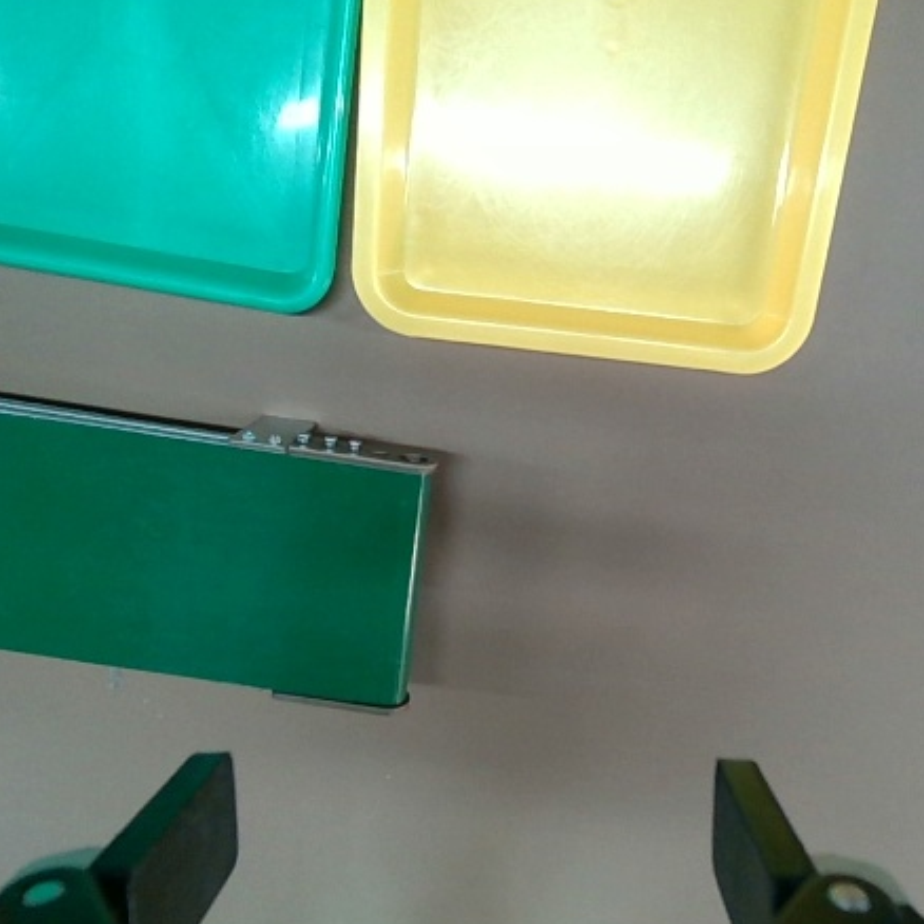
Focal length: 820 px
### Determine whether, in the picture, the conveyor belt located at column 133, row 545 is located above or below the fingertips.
The conveyor belt located at column 133, row 545 appears above the fingertips in the picture.

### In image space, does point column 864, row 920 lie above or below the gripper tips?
Point column 864, row 920 appears below the gripper tips in the 2D image.

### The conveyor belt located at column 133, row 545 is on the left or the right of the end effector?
That's left.

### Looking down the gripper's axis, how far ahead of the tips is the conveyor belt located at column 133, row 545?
That'd be 30.8 cm.

